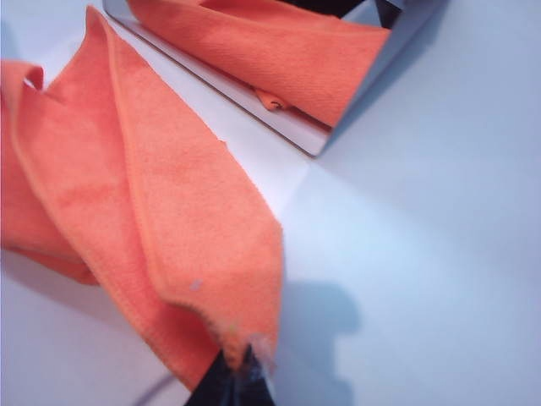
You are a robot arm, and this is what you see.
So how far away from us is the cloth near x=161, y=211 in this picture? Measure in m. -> Roughly 0.172 m.
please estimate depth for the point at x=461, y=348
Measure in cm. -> Roughly 23.0 cm.
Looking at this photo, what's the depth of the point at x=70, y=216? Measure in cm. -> Roughly 16.8 cm.
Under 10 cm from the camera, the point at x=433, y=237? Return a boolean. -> False
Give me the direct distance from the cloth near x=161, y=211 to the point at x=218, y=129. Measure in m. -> Roughly 0.107 m.
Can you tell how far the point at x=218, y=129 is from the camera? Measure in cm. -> Roughly 26.3 cm.
